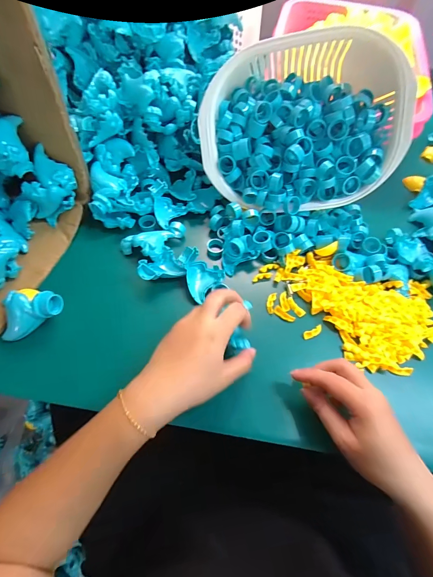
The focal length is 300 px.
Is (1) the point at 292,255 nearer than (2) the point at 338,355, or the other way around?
(2) the point at 338,355

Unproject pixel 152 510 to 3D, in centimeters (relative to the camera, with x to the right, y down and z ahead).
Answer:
(-9.6, 33.0, 44.2)

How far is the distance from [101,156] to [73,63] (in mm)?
152

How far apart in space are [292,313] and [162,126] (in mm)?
339

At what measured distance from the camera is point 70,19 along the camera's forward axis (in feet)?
1.314

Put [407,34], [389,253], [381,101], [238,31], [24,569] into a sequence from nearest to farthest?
[24,569] → [381,101] → [389,253] → [238,31] → [407,34]

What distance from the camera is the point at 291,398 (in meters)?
0.369

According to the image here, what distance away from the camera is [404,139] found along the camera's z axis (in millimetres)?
376

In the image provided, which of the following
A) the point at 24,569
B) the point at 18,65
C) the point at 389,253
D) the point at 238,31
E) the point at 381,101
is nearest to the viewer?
the point at 24,569

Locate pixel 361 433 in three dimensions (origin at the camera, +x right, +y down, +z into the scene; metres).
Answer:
(0.136, 0.136, 0.279)

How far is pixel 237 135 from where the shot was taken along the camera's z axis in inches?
16.55

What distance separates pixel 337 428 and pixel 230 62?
17.61 inches

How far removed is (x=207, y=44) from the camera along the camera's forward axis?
0.487 metres

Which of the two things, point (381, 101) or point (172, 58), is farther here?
point (172, 58)

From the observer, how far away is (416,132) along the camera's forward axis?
1.587 ft

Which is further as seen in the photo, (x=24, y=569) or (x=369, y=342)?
(x=369, y=342)

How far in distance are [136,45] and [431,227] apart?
555 mm

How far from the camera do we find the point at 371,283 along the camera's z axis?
1.401 ft

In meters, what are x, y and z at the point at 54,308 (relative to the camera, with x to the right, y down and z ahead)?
(-0.200, 0.025, 0.365)

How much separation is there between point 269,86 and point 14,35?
1.012ft

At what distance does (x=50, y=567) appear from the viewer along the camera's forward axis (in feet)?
0.872

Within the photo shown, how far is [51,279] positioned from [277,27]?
0.626 meters

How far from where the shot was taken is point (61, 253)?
436 millimetres
